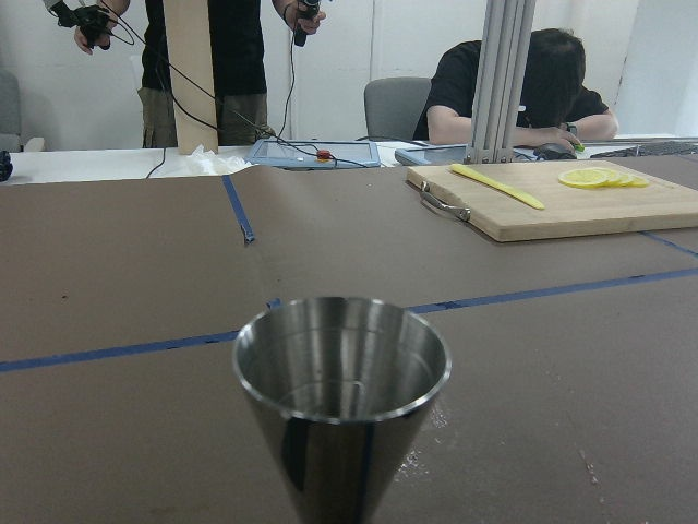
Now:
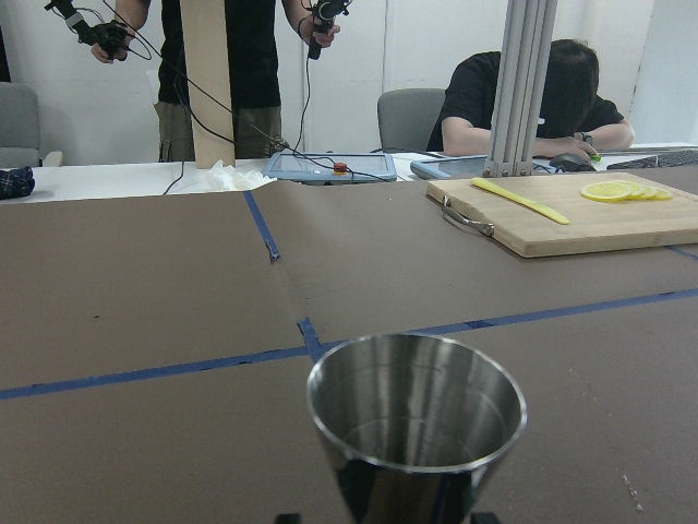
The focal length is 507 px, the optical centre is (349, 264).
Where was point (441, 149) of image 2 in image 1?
[426, 137]
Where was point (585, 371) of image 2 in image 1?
[550, 350]
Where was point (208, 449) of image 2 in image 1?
[170, 425]
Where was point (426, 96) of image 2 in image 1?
[414, 85]
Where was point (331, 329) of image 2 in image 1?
hidden
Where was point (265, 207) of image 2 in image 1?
[242, 191]
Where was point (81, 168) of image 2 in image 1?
[61, 153]
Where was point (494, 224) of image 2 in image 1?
[470, 209]
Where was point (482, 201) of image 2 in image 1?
[460, 186]
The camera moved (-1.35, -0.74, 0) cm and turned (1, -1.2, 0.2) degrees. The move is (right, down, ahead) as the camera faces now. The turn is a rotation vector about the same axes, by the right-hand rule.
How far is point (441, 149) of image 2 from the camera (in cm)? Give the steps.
In image 1: (426, 137)
Lens distortion: small
Without the rotation = (426, 137) rotated by (-1, 1.2, -0.2) degrees = (436, 146)
Shift in x = 436 - 441 = -5 px, too small to triangulate
Depth ~ 164.6 cm
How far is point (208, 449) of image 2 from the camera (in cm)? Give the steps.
In image 1: (170, 425)
Lens distortion: small
Without the rotation = (170, 425) rotated by (-1, 1.2, -0.2) degrees = (181, 434)
Shift in x = 181 - 208 = -27 px
Pixels from centre = 181 - 349 = -168 px
Depth = (focal length * move right - pixels from centre * move ahead) / shift = (507 * (-1.35) - (-168) * 0) / (-27) = (-684.45 - 0) / (-27) = -684.45 / (-27) = 25.4 cm
